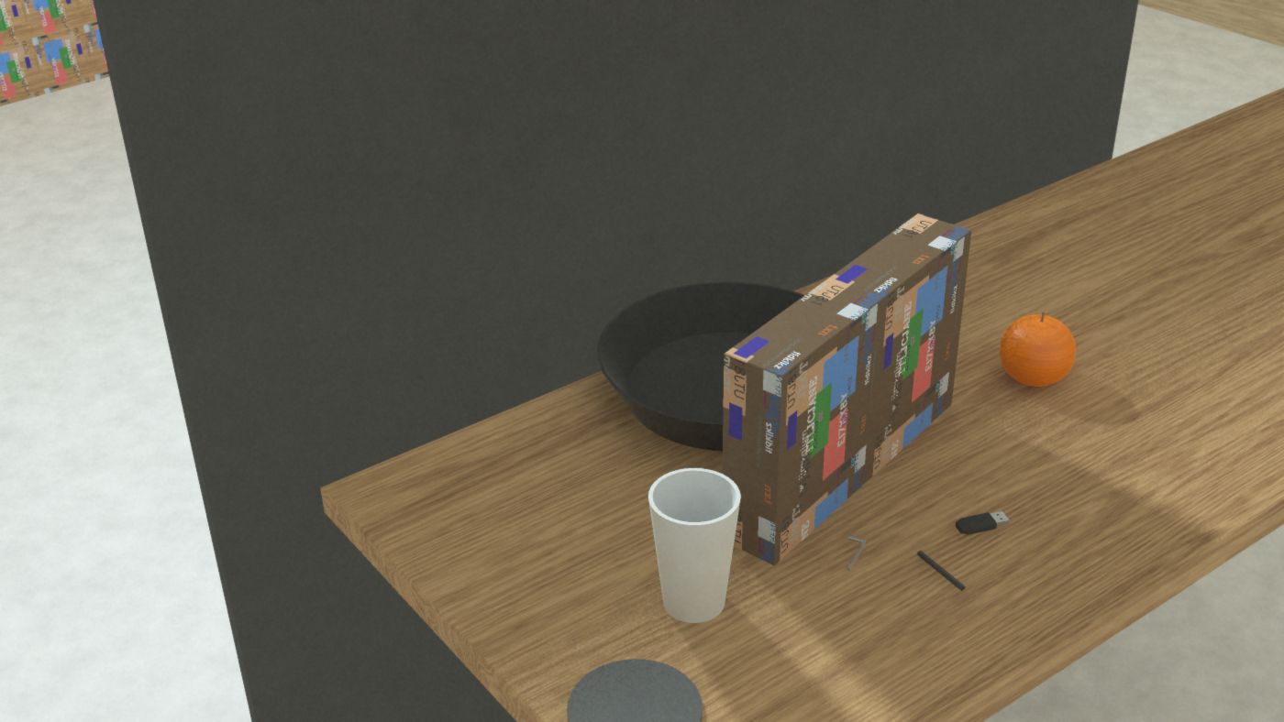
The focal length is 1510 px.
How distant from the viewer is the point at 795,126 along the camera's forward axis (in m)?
1.859

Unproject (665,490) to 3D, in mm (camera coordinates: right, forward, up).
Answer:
(17, 1112, -96)

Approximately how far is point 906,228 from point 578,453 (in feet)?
1.112

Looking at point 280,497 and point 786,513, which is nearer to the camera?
point 786,513

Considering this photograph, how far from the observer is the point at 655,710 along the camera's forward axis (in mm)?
1046

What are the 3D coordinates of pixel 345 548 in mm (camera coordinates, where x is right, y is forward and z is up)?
(-336, 1712, -213)

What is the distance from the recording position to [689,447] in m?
1.311

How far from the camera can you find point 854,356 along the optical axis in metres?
1.164

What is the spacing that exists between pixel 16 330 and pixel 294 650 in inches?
73.56

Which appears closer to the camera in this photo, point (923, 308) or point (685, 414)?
point (923, 308)

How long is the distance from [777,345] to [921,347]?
198 millimetres

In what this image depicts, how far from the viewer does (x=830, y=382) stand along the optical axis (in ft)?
3.761

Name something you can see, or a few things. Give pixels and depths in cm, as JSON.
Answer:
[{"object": "cup", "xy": [694, 544], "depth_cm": 107.4}, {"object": "box", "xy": [842, 383], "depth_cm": 116.3}]

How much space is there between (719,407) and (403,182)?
429 millimetres

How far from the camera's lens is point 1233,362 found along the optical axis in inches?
55.51

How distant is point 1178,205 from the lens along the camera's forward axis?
5.503 feet

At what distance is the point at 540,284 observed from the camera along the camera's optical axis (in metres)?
1.718

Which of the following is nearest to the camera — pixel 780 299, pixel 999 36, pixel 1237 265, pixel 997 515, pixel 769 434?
pixel 769 434
